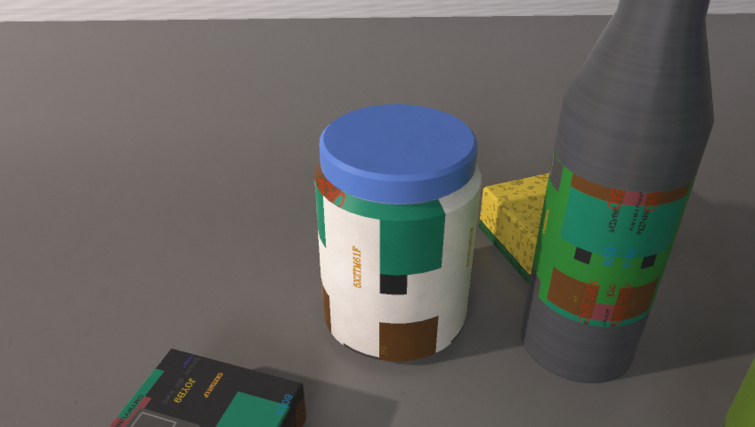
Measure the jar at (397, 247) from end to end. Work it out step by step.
Real size ≈ 13.0 cm
Opposite edges: (397, 104), (397, 360)
Size in pixels = 360 − 104 = 256 px
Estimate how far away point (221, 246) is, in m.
0.410
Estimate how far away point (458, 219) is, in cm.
28.3
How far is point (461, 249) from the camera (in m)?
0.297
